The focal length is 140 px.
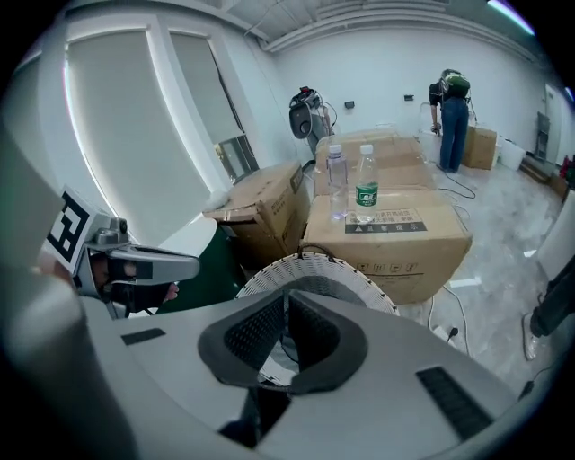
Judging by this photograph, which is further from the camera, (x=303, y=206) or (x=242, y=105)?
(x=242, y=105)

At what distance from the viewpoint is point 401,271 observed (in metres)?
0.350

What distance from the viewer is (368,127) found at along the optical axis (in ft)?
5.984

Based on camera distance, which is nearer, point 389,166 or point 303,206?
point 389,166

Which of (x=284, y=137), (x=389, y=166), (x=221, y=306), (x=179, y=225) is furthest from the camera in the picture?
(x=284, y=137)

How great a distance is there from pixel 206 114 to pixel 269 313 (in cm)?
178.1

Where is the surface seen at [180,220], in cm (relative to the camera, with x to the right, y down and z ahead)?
(-88.9, -5.0, 93.0)

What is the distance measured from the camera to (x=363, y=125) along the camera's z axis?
6.051 feet

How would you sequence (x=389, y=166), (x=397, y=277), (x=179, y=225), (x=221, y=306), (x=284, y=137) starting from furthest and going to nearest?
(x=284, y=137), (x=179, y=225), (x=389, y=166), (x=397, y=277), (x=221, y=306)

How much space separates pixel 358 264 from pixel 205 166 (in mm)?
1284

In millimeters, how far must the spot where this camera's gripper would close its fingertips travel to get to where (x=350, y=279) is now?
332

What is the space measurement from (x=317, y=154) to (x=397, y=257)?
22.71 inches

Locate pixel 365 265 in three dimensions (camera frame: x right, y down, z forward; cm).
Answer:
(23.7, 12.2, 38.6)

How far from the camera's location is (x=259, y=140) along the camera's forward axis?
150.8cm

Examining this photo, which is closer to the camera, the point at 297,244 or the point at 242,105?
the point at 297,244

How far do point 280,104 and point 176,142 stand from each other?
182.2 centimetres

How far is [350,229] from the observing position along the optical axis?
1.311 ft

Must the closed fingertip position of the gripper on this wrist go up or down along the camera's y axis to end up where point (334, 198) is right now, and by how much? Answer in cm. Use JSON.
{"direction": "up", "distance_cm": 14.4}

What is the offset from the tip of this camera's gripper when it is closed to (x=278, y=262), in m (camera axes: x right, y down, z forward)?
(-0.033, 0.072, 0.354)

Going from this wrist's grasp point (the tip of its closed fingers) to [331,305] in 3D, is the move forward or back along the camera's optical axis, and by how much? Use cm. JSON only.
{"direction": "back", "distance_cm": 2.9}

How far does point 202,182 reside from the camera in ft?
3.574

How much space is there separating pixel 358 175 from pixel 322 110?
1.674 metres

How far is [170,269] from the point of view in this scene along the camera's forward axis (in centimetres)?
11.2

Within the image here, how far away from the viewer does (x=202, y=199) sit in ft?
3.620

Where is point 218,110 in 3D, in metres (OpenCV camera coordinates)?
(-0.804, -1.327, 1.155)

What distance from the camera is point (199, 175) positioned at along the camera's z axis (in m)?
1.050

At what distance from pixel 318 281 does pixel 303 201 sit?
687 mm
